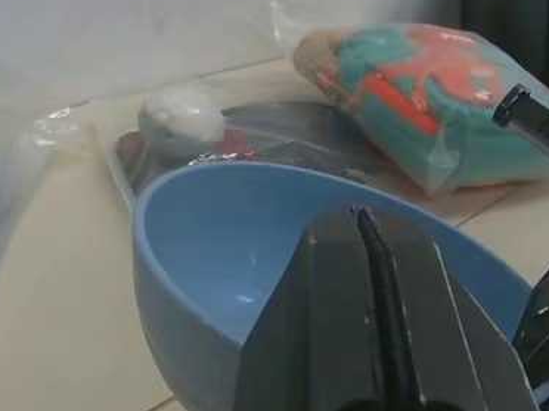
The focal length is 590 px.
[INFO] estimated depth of the point at (62, 168): 51 centimeters.
[INFO] estimated depth of the point at (295, 286): 7 centimeters.
[INFO] estimated depth of the point at (514, 77): 53 centimeters.
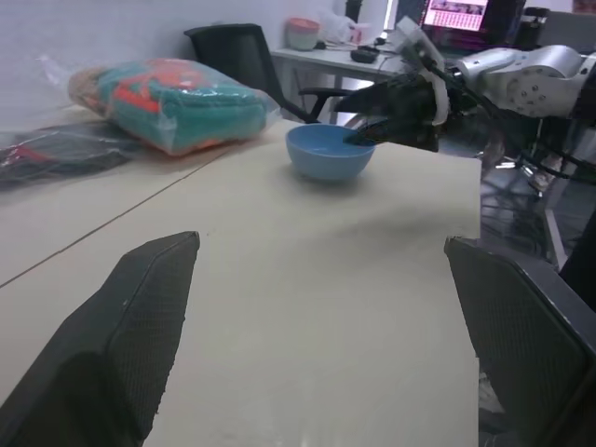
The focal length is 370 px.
[INFO] estimated depth of the point at (196, 137): 49 centimeters.
[INFO] estimated depth of the point at (39, 147): 43 centimeters.
[INFO] estimated depth of the point at (28, 65): 57 centimeters.
